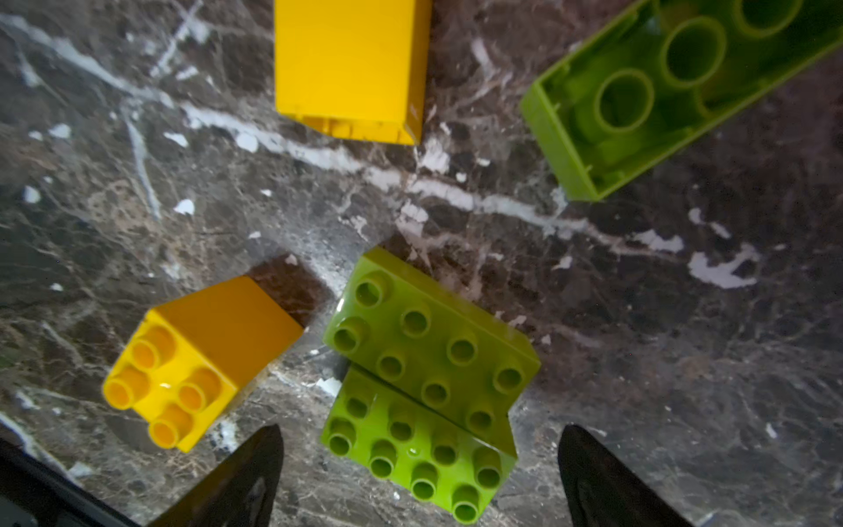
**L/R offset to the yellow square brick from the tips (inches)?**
Left 2.5 in

